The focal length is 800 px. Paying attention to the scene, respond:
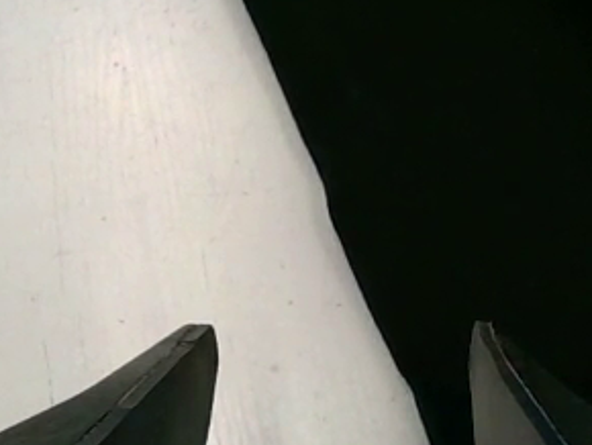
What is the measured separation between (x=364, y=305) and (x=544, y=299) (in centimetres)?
6.3

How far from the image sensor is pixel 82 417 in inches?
3.94

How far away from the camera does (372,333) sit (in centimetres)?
27.9

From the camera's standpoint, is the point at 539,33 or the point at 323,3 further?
the point at 323,3

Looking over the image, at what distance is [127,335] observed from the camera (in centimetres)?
29.6

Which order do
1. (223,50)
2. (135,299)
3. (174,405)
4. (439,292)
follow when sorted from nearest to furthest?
(174,405) < (439,292) < (135,299) < (223,50)

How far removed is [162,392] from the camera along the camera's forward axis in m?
0.12

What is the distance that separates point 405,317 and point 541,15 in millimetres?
124

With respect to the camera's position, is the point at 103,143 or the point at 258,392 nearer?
the point at 258,392

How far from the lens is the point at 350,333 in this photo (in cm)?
28.0

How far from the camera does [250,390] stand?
281 mm

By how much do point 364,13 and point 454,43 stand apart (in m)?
0.04

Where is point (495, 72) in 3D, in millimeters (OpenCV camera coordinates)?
(73, -55, 291)

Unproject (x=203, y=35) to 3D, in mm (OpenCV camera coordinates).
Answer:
(-37, -75, 330)

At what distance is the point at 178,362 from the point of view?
0.413 feet

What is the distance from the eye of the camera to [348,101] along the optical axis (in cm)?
30.1

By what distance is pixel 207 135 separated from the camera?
0.32 metres

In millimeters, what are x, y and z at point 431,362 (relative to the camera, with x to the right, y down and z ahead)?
(46, 48, 267)

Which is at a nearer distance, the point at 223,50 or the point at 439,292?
the point at 439,292

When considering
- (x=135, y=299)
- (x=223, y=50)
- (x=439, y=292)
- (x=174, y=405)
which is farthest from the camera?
(x=223, y=50)

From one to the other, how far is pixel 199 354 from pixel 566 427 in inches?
2.66

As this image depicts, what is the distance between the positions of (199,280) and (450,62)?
0.403ft

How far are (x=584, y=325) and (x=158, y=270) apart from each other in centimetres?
15.4
